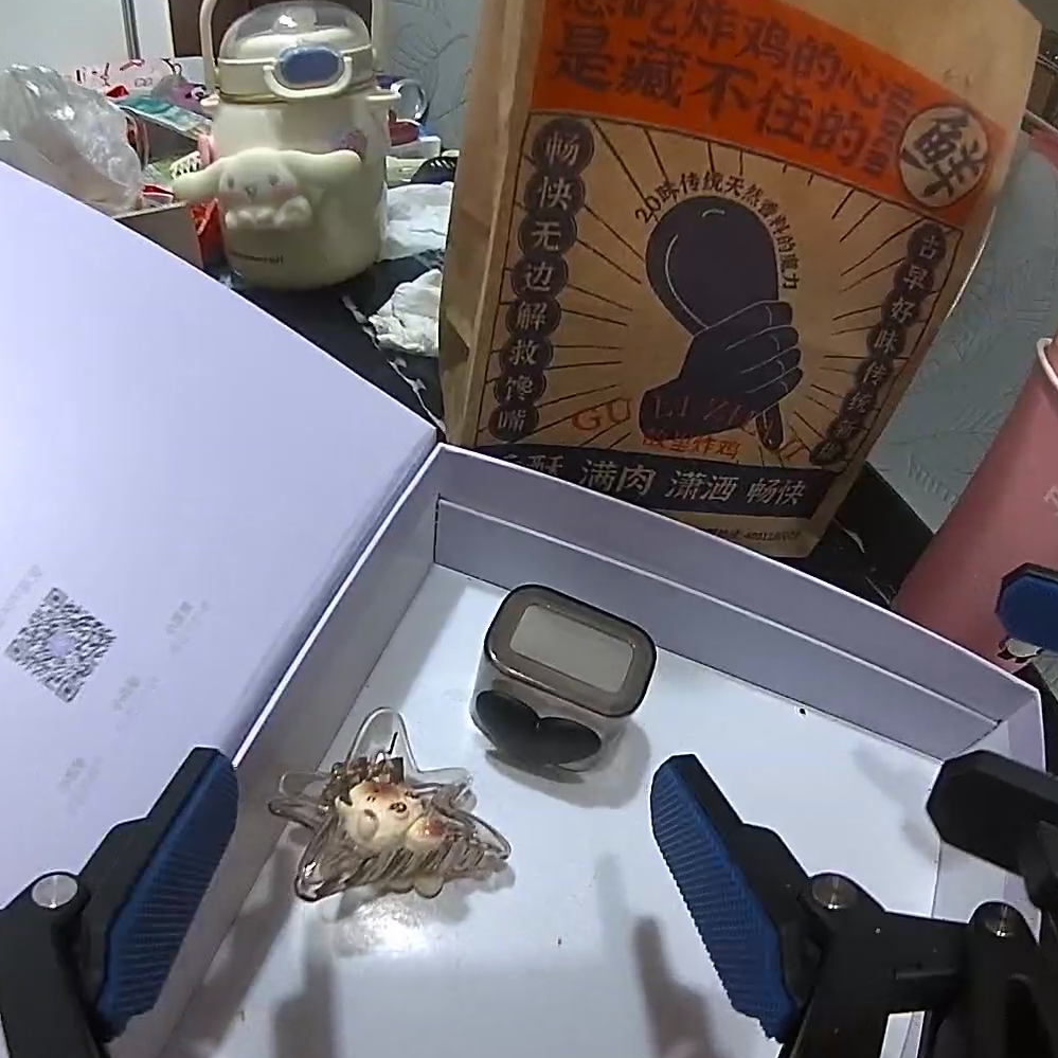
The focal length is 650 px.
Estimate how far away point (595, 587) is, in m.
0.20
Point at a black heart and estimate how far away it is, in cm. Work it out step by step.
Location: (532, 739)
Edges: (474, 712), (588, 757)
Size in pixels = sqrt((588 - 474)**2 + (757 - 712)**2) = 123 px
Physical size ~ 3.4 cm
Distance from the camera = focal length * physical size / size in pixels = 650 * 3.4 / 123 = 18.0 cm
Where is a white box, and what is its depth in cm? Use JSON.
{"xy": [525, 1055], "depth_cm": 14.0}
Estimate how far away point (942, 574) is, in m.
0.19
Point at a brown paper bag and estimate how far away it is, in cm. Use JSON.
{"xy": [743, 123], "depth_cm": 11.2}
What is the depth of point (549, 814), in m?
0.18
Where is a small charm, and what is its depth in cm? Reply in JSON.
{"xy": [390, 826], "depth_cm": 15.4}
